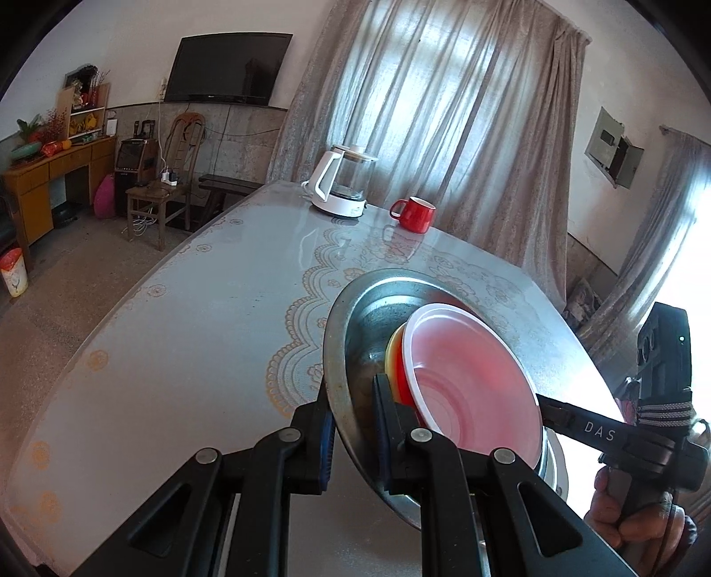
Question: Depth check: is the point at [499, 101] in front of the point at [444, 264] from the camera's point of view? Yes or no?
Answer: No

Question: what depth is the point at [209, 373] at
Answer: 22.1cm

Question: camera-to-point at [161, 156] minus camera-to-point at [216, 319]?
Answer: 126.1cm

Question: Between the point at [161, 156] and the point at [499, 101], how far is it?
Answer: 256.1cm

